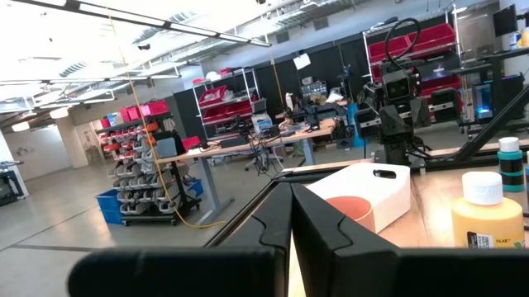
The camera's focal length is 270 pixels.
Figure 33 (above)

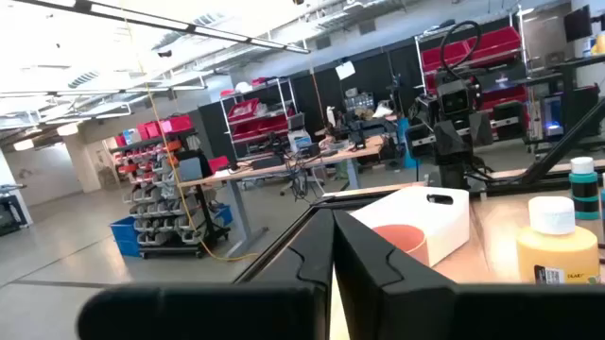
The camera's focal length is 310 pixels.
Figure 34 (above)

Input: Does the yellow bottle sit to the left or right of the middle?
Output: Right.
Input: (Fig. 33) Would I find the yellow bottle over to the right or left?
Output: Right.
